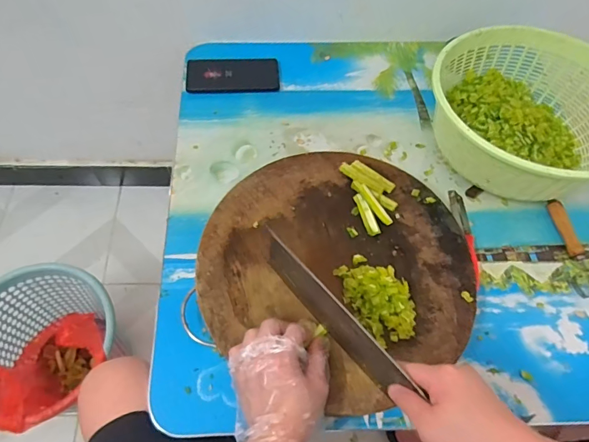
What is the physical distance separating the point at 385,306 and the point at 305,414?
0.518 feet

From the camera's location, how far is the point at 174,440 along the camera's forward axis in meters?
0.470

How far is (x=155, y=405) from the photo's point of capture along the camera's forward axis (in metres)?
0.487

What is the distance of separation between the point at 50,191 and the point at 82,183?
0.268 feet

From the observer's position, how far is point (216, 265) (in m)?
0.525

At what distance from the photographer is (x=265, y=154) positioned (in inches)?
26.42

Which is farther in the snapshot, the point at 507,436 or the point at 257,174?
the point at 257,174

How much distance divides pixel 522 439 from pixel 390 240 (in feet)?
0.896

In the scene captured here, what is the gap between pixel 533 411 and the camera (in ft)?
1.682

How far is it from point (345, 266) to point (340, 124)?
0.272 meters

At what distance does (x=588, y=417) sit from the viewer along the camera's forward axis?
51.9cm

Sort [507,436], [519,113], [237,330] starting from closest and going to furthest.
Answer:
[507,436] → [237,330] → [519,113]

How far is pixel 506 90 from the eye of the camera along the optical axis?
68.2cm

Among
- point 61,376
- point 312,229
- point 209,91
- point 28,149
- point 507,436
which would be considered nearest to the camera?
point 507,436

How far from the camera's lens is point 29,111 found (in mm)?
1010

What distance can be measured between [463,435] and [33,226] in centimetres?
113.4

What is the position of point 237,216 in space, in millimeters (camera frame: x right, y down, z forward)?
(-76, -6, 560)

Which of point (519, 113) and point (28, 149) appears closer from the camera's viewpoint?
point (519, 113)

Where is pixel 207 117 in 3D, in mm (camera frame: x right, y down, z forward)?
(-143, -171, 695)

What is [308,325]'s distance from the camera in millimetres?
485

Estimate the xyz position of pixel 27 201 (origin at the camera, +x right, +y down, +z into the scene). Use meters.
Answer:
(-0.714, -0.051, 1.106)

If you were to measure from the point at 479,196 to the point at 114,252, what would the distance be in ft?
2.799

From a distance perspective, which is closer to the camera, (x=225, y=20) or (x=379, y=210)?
(x=379, y=210)
